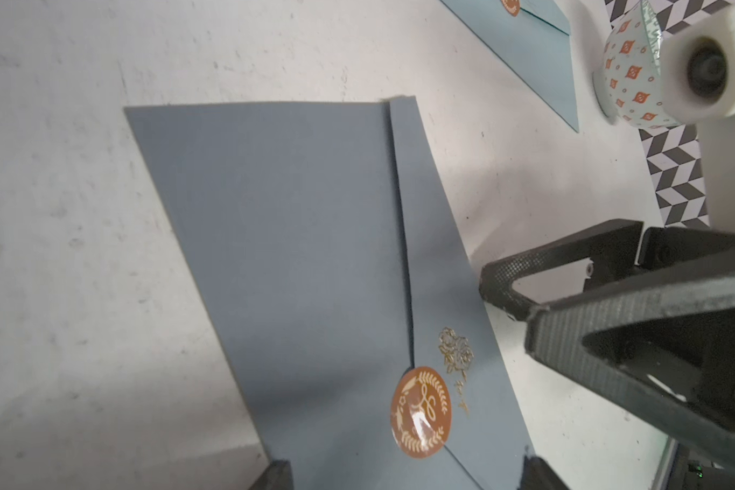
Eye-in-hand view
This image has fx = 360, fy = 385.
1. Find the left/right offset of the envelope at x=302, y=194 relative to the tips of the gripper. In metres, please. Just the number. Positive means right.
-0.029
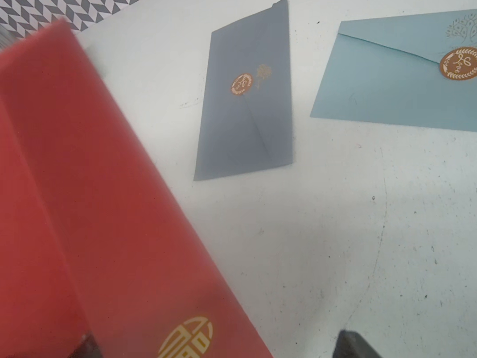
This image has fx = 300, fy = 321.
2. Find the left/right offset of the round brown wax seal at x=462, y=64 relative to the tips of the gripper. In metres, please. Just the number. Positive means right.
+0.201
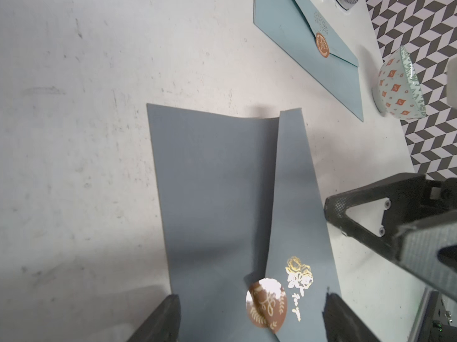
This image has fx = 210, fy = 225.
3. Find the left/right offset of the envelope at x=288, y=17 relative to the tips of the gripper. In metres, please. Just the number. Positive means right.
+0.050
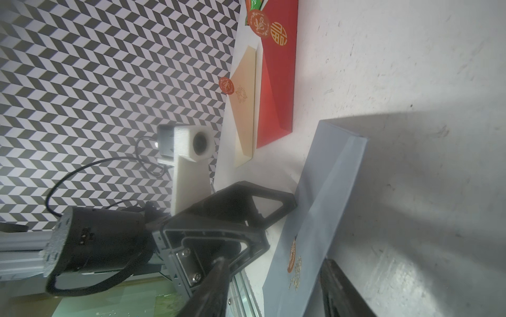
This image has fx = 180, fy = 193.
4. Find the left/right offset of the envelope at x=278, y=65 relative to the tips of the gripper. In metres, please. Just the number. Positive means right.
+0.013
